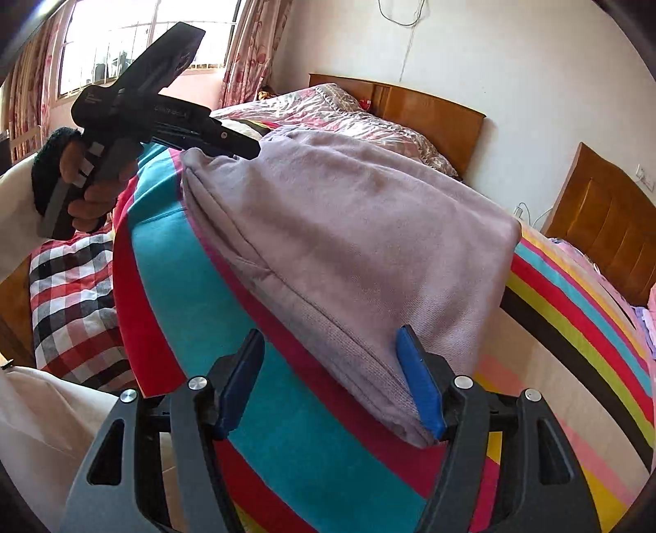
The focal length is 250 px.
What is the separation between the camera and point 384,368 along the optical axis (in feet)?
0.341

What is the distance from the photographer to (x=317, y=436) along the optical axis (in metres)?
0.105

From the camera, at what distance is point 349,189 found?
20.0 centimetres

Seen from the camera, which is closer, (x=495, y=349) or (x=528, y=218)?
(x=495, y=349)

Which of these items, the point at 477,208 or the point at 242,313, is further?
the point at 477,208

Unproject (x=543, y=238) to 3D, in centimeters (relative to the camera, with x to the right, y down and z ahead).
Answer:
(45.5, -6.9, 39.1)

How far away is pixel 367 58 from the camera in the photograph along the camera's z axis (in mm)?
1423

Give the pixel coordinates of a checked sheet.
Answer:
(69,299)

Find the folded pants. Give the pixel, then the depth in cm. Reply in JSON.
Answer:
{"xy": [349, 229], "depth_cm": 16.5}

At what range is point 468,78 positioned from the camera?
1.067 m

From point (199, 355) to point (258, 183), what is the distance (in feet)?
0.437

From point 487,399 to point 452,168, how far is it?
1578 mm

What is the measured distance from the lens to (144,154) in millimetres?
350

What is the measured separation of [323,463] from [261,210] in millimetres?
155

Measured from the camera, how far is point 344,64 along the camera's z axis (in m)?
1.566

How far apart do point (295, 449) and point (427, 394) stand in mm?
72

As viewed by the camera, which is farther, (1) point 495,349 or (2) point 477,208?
(2) point 477,208

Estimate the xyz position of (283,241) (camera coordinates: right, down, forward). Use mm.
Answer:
(-28, -18, 148)

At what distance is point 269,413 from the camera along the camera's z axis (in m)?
0.111
